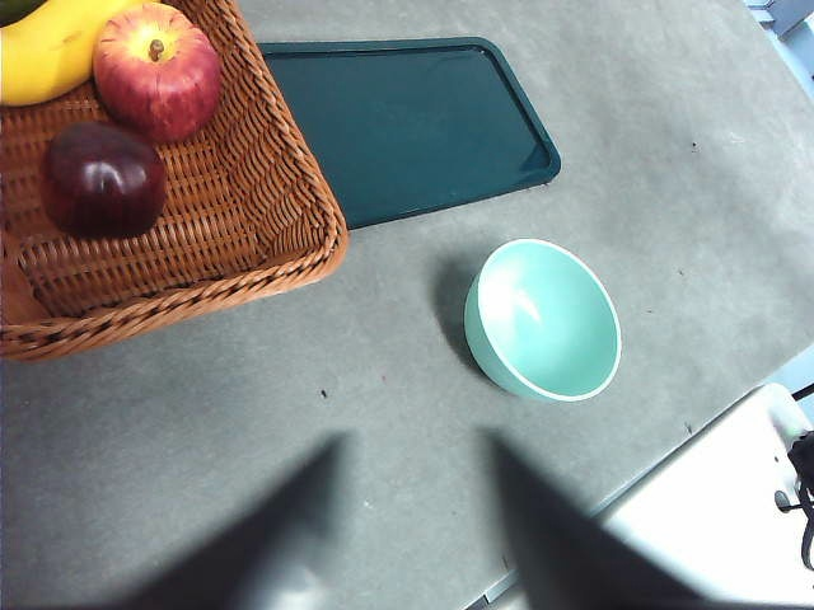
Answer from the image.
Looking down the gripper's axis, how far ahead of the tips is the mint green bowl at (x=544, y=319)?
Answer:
0.330 m
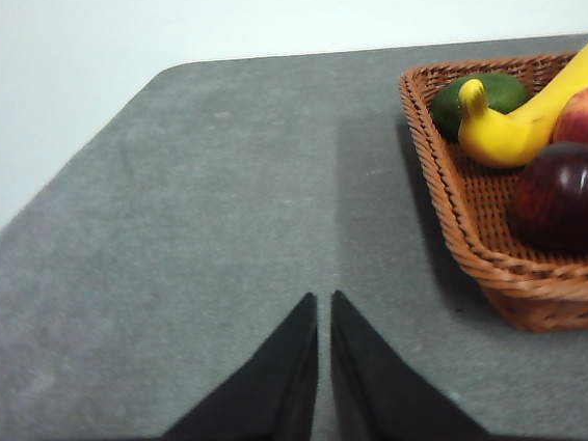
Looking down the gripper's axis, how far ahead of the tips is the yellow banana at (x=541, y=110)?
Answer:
0.250 m
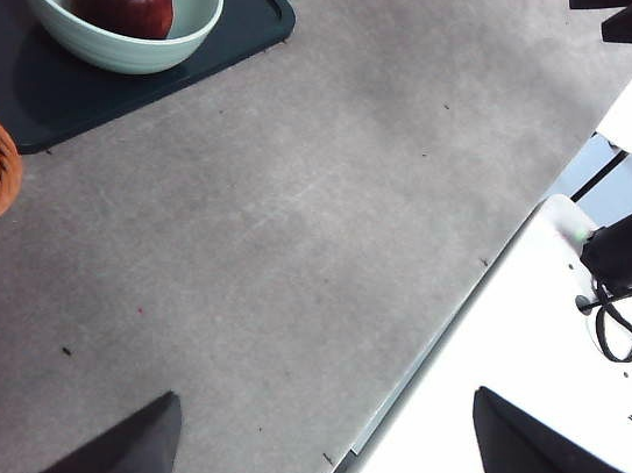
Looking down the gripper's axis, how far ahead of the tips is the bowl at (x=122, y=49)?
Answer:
0.238 m
